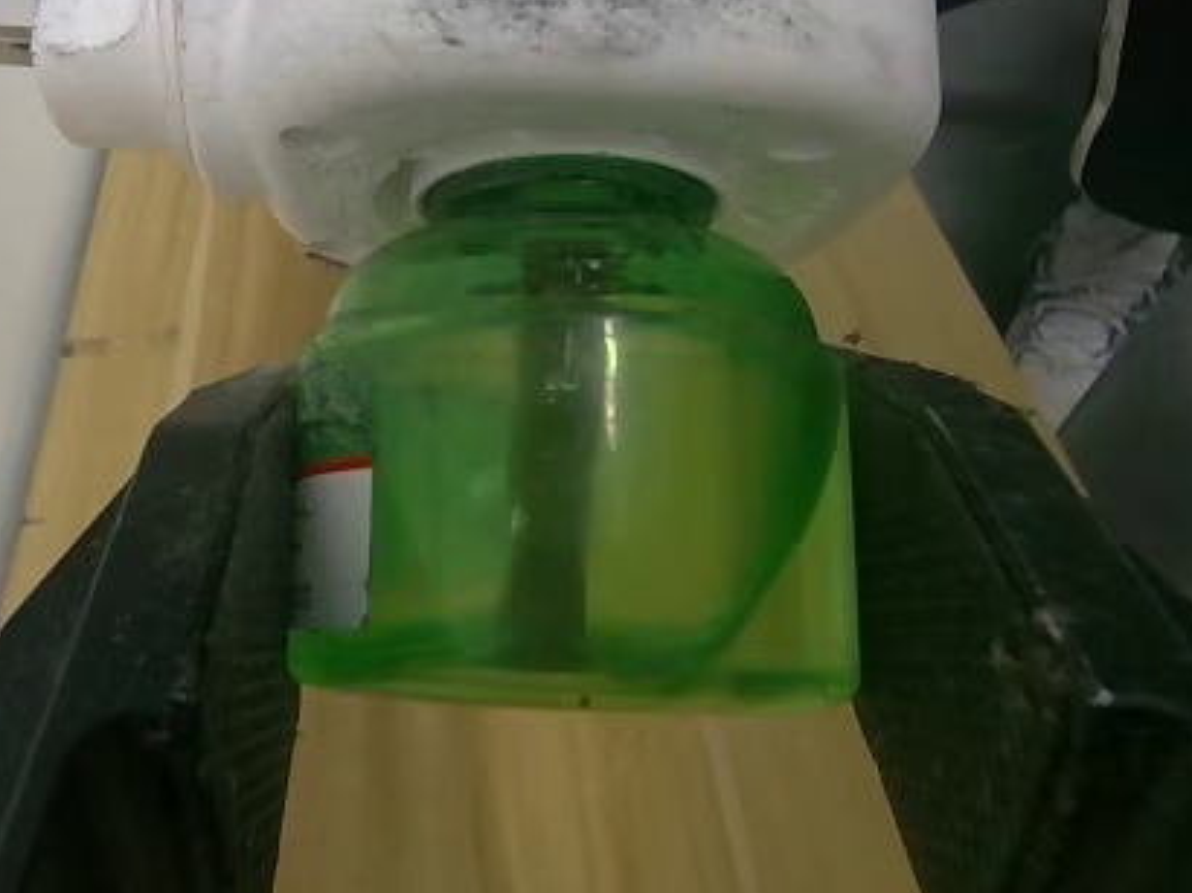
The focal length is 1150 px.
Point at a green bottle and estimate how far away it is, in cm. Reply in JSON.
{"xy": [571, 405], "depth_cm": 7.2}
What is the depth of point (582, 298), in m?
0.074
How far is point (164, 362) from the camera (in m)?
0.377
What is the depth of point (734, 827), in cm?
23.6
